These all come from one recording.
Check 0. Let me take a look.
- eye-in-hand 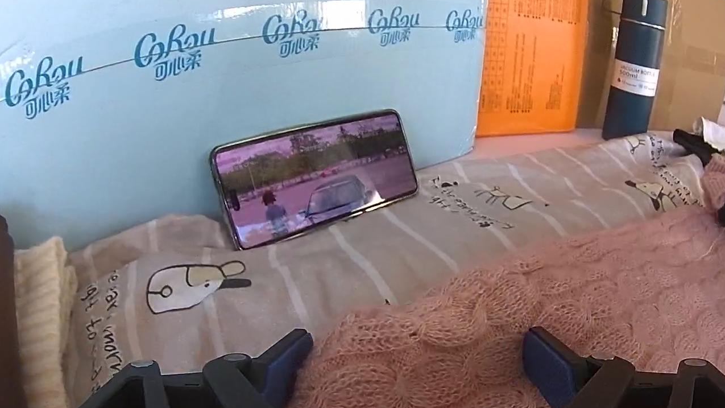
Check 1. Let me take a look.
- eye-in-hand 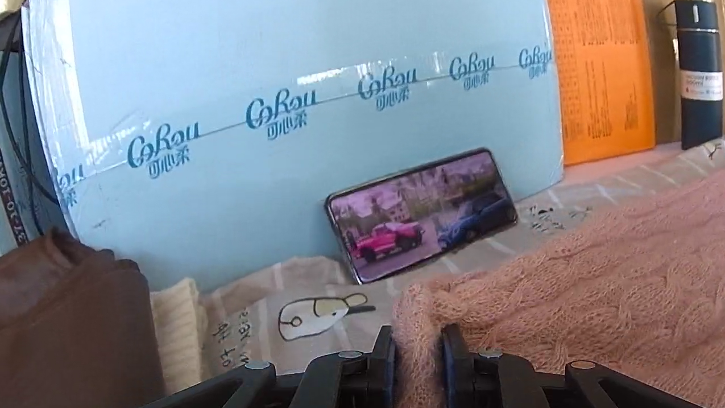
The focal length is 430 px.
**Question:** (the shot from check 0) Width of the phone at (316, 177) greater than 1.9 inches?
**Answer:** yes

